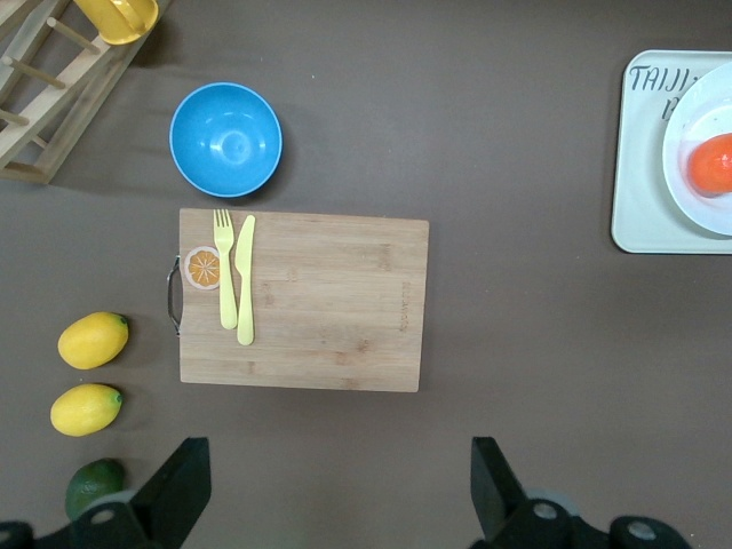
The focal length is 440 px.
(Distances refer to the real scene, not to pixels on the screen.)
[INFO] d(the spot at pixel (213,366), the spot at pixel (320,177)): 29.5 centimetres
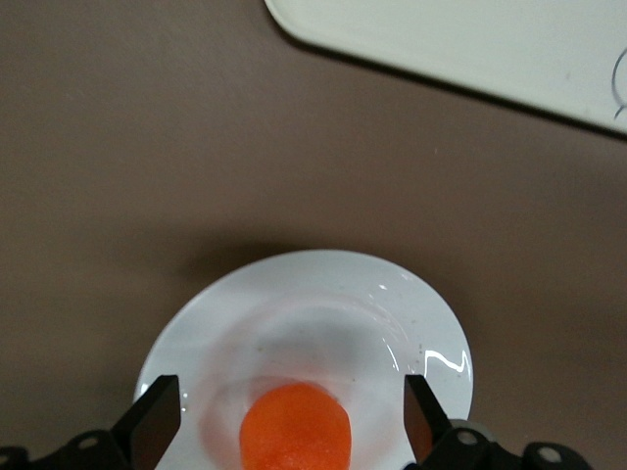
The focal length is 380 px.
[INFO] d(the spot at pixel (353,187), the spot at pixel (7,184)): 20.2 centimetres
